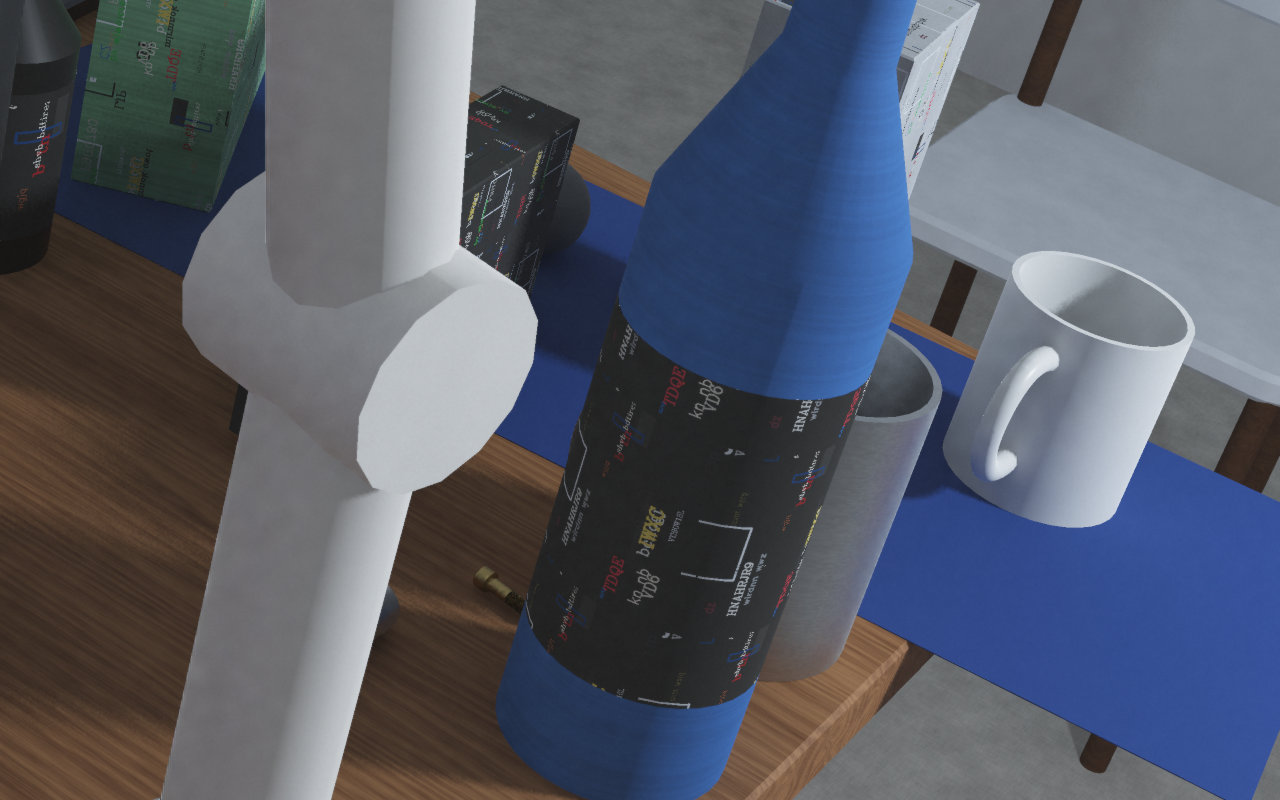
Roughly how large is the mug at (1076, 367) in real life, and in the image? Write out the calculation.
Real span: about 11.2 cm
Opposite edges: (1018, 514), (1117, 266)
Span in the image = sqrt((1117 - 1018)^2 + (514 - 266)^2) = 267 px
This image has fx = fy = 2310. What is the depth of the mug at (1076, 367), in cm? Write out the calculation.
Distance = focal length * real span / span in the image = 2310 * 11.2 / 267 = 96.9 cm
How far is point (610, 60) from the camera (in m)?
3.50
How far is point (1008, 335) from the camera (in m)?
0.90
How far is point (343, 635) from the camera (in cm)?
52.9
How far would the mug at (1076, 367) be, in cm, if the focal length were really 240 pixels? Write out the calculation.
Distance = focal length * real span / span in the image = 240 * 11.2 / 267 = 10.1 cm
